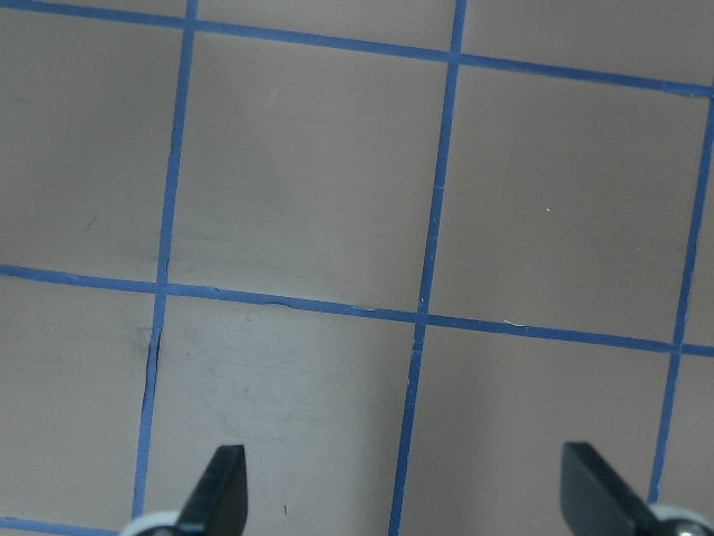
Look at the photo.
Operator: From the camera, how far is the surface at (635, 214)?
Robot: 47.7 cm
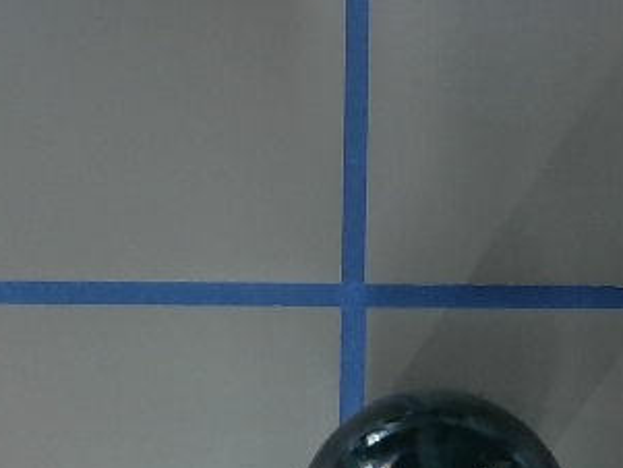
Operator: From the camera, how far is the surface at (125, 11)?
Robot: 42.9 cm
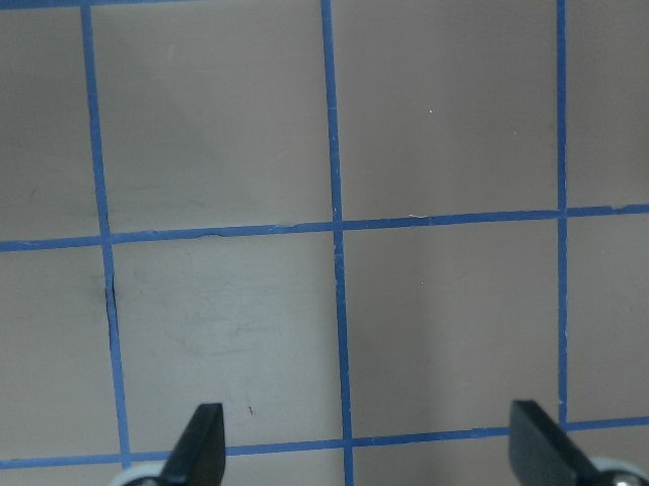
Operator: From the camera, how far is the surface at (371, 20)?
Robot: 47.9 cm
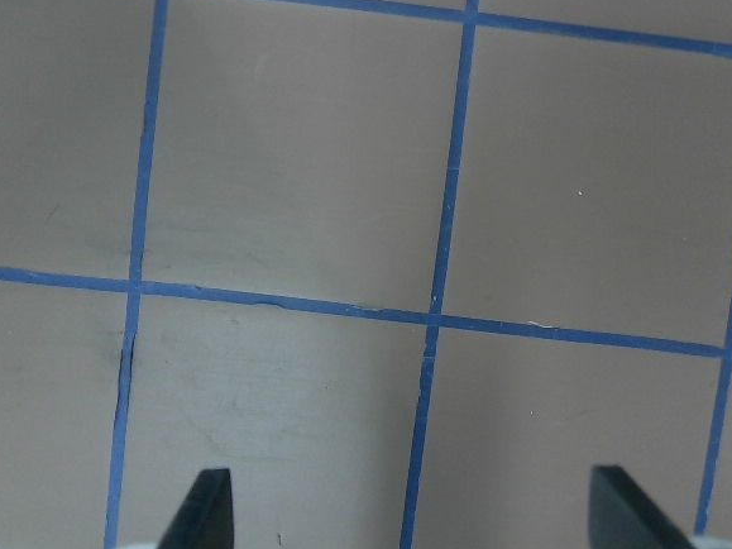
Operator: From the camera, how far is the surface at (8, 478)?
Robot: 47.6 cm
